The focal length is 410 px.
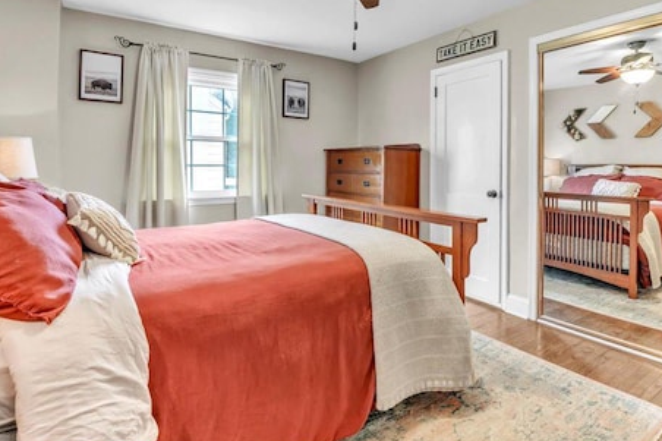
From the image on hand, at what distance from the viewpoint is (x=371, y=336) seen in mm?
1715

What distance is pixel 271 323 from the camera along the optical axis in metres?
1.50

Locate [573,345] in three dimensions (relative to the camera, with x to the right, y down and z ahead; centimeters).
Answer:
(153, 78, 254)

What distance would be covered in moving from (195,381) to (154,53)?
3127 mm

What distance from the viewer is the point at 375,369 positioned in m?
1.73

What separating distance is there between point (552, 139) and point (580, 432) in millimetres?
1855

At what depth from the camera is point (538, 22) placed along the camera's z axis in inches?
107

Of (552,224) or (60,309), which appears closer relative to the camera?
(60,309)

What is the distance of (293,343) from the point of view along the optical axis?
1551 millimetres

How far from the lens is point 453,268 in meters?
2.07

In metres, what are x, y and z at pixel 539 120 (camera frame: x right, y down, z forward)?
(1.51, -0.72, 2.79)

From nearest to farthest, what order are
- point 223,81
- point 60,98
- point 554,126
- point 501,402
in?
point 501,402 < point 554,126 < point 60,98 < point 223,81

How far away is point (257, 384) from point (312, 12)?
108 inches

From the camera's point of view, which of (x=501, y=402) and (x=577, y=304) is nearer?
(x=501, y=402)

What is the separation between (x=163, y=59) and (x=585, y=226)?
3647 mm

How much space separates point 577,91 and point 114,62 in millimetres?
3594

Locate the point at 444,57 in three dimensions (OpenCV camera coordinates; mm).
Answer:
(1023, -1458, 3501)

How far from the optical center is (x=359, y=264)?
1738 millimetres

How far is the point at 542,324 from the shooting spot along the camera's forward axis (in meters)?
2.87

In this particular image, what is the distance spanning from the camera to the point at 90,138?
11.6 ft

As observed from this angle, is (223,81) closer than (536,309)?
No

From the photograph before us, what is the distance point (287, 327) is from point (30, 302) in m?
0.74

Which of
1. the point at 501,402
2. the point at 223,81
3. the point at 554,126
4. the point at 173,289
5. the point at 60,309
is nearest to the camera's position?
the point at 60,309
